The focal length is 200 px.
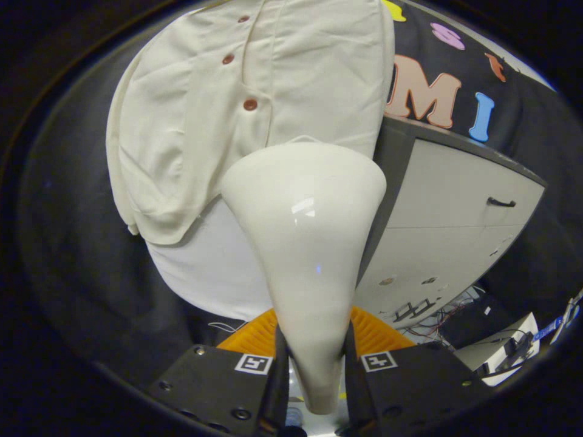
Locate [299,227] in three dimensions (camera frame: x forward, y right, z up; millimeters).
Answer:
(99, 4, -5)

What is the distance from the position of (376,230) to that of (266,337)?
0.658 ft

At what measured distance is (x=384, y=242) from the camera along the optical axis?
0.25 meters

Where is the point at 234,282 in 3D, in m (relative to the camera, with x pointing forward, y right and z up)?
(0.300, -0.098, -0.120)

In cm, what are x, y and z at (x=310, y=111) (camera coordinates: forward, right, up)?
(16.3, 1.4, 12.0)

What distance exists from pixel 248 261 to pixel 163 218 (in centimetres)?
14.1

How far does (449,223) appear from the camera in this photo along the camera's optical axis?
0.729ft

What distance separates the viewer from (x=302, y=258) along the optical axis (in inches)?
3.84

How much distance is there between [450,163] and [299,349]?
25.0 centimetres

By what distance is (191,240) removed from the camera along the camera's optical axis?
25.1cm

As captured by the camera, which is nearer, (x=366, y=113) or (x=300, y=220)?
(x=300, y=220)

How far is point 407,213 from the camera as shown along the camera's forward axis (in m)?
0.21

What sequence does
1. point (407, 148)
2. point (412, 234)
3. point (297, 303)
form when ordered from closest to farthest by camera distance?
point (297, 303) < point (407, 148) < point (412, 234)

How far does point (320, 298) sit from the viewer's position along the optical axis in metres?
0.09

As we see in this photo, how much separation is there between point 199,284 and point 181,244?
0.11 metres

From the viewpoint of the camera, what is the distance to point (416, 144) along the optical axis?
0.492 feet

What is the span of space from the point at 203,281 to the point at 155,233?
0.13 metres

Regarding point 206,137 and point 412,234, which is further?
point 412,234

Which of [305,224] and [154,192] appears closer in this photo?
[305,224]

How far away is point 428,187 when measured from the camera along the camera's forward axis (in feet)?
0.60

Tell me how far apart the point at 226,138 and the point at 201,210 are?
10.3 cm

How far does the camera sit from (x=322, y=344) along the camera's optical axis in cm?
8.4

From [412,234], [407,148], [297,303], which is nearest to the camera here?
[297,303]
